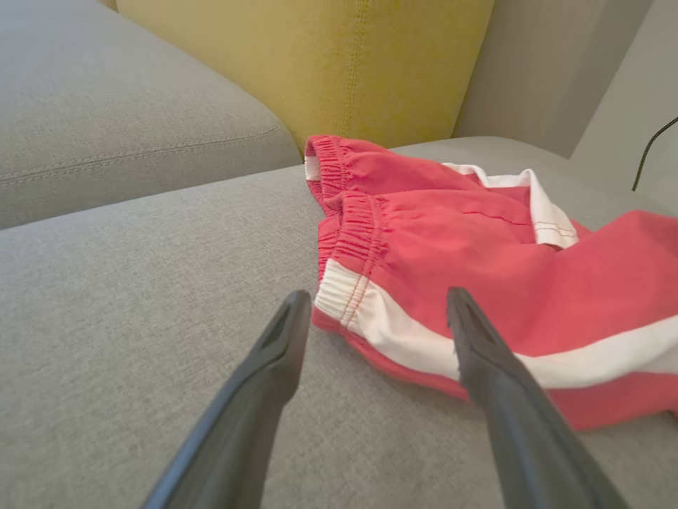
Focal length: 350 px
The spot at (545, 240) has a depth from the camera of 19 cm.
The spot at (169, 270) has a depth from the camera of 20 cm.
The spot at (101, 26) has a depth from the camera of 72 cm.
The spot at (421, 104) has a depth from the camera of 56 cm.
